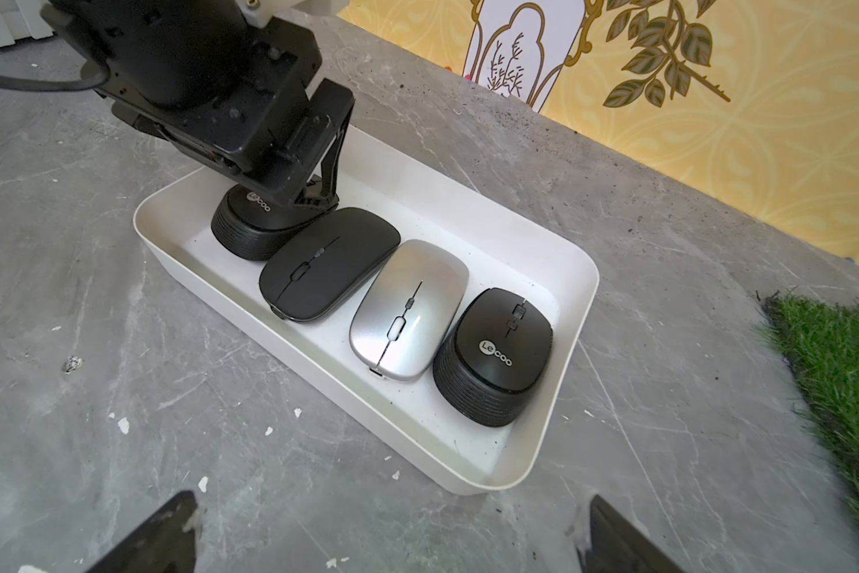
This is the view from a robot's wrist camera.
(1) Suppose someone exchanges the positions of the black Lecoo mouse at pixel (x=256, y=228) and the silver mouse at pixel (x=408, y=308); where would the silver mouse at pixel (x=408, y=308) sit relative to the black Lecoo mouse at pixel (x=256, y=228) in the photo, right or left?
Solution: Left.
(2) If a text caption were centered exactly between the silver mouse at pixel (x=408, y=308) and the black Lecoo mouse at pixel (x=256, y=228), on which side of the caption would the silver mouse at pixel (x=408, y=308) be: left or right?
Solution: Right.
